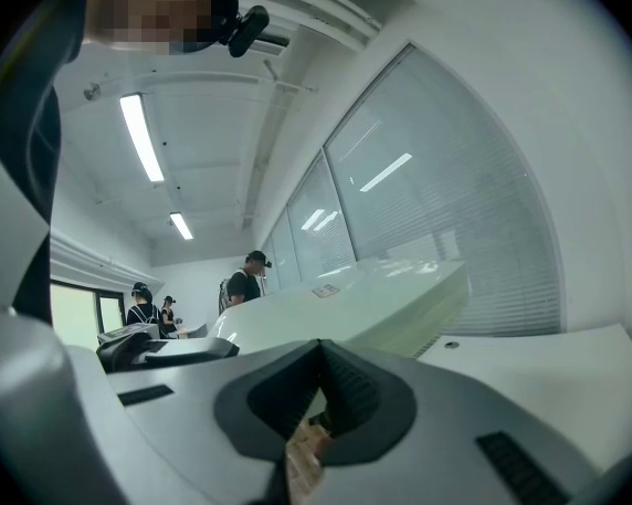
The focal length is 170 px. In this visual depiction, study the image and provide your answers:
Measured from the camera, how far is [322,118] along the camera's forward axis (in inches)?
53.08

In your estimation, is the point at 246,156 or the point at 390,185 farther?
the point at 246,156

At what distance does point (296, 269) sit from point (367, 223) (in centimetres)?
131.8

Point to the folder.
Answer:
(343, 305)

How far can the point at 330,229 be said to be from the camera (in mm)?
1435

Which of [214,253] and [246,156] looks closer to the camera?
[246,156]

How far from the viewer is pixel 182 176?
2.387m

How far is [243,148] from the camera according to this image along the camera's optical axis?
2.323 meters

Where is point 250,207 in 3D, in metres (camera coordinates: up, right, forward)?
(1.126, -1.629, 3.932)

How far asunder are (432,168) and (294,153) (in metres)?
1.700

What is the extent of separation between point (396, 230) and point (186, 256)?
16.044ft

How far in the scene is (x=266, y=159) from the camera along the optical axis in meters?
2.746

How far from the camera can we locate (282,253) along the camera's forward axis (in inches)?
103.52

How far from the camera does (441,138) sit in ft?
1.914

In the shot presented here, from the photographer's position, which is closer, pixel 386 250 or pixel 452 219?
pixel 452 219

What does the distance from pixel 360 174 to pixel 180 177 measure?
312.0 cm

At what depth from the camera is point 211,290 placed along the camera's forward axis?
3.880 metres

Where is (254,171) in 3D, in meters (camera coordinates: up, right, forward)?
(1.540, -1.172, 2.927)
